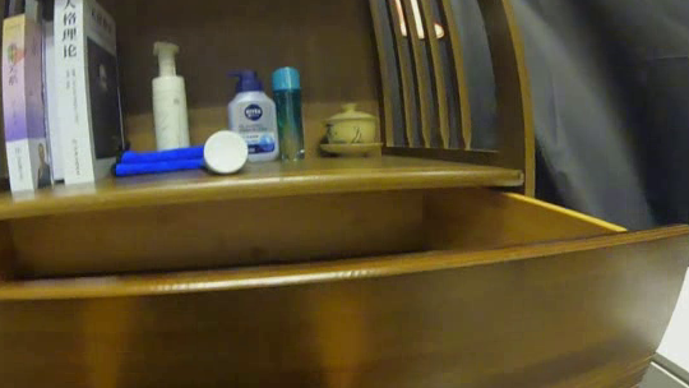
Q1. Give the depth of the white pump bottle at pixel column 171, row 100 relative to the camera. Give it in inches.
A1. 20.0 in.

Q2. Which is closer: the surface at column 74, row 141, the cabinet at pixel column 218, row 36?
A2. The surface at column 74, row 141.

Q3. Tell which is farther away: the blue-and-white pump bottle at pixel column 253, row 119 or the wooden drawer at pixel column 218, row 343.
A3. The blue-and-white pump bottle.

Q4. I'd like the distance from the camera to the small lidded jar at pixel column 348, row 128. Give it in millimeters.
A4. 587 mm.

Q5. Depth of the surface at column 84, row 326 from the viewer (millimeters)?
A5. 106 mm.

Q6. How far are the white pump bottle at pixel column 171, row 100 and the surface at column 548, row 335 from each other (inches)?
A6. 20.3 in.

